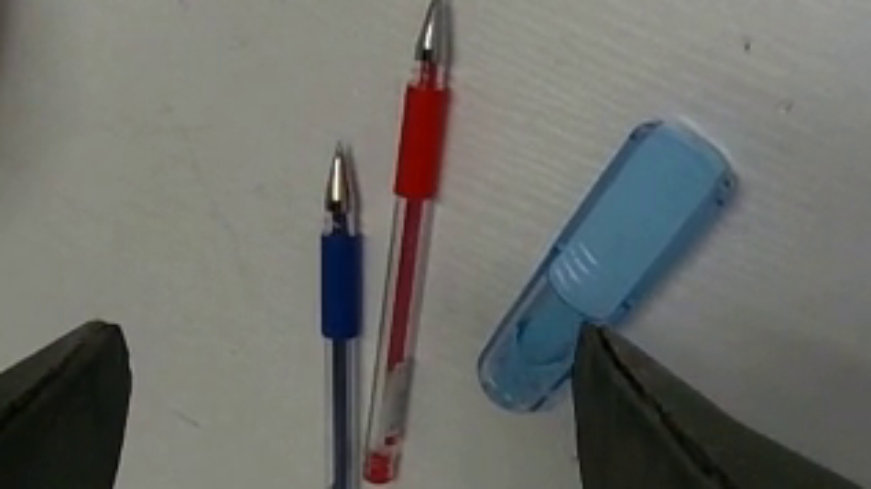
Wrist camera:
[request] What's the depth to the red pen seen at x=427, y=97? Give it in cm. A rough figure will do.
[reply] Its depth is about 28 cm.
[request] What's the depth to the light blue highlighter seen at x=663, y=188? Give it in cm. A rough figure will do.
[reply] Its depth is about 25 cm.
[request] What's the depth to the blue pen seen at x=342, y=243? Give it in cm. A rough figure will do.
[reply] Its depth is about 29 cm.
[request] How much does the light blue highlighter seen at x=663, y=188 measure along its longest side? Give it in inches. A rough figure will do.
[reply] 3 in or so.
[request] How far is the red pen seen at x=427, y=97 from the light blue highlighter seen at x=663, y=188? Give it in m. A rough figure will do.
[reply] Straight line: 0.06 m.
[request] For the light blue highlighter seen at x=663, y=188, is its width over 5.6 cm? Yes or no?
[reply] no
